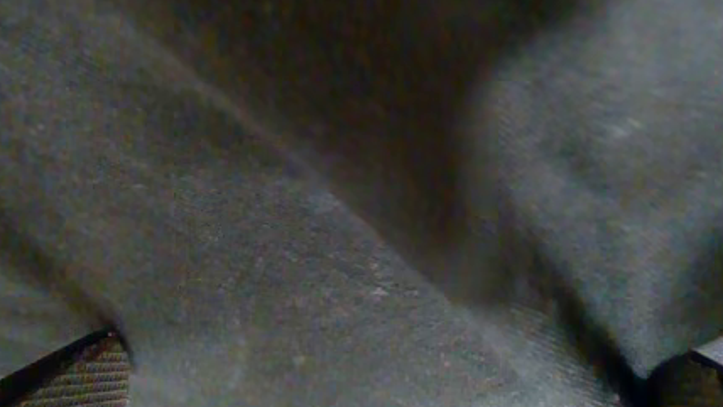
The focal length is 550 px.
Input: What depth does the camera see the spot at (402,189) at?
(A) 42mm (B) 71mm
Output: B
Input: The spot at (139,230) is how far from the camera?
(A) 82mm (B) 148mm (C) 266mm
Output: A
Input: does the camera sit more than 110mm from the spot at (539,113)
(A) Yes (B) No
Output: B
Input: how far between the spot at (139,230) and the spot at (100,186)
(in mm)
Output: 9mm
